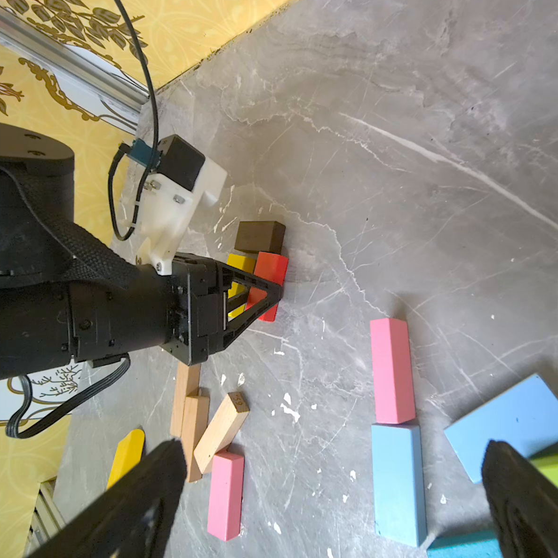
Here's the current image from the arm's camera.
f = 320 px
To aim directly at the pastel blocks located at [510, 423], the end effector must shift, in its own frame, down.
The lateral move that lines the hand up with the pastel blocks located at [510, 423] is 0.10 m right.
